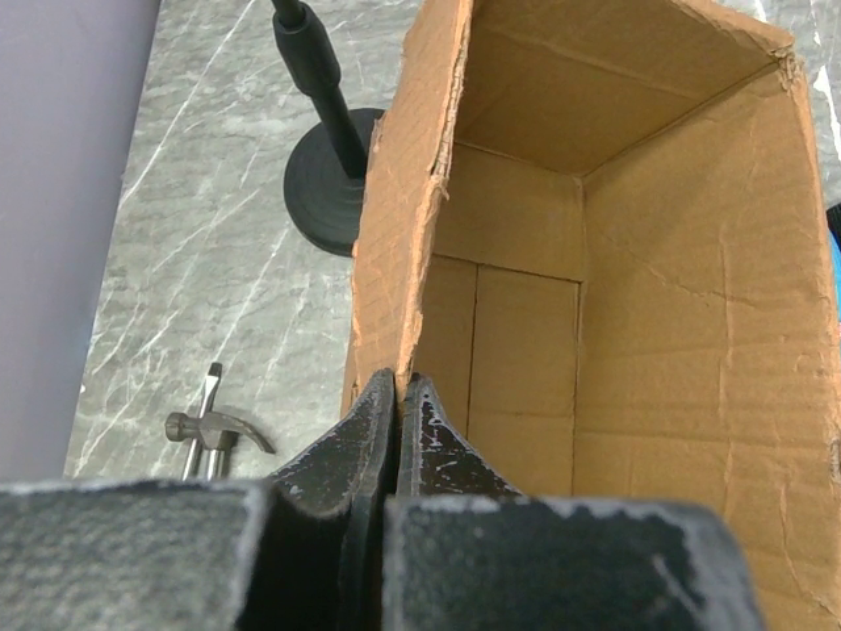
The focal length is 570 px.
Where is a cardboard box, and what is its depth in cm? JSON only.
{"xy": [593, 257], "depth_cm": 30.9}
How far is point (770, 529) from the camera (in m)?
0.204
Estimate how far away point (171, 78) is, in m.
0.446
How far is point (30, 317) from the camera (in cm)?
36.6
